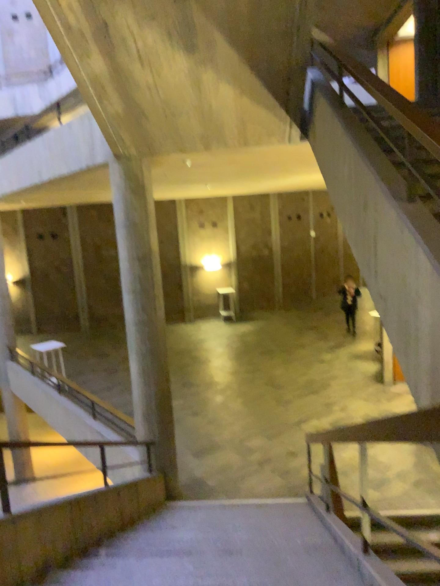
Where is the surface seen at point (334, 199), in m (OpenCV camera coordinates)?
(1.04, -0.79, 4.39)

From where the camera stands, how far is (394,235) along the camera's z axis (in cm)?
255

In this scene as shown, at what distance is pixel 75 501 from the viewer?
3.48 meters

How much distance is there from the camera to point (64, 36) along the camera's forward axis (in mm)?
4227

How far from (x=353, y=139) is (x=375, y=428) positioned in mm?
2304

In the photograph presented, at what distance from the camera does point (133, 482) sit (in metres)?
4.86

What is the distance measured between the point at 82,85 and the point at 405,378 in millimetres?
4075

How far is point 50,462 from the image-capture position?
3.31 metres

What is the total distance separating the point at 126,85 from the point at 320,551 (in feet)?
14.6

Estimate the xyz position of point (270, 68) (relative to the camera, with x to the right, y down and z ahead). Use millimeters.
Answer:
(493, -2090, 4676)

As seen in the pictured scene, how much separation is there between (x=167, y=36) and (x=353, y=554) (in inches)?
169

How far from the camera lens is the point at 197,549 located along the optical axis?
12.6 feet

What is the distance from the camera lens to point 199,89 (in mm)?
4918

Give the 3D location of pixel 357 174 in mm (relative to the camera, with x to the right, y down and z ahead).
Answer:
(917, -746, 3230)

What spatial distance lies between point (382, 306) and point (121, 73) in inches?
132

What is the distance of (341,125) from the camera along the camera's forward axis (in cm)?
391

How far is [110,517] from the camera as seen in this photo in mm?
4188

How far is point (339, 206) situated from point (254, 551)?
2917 millimetres
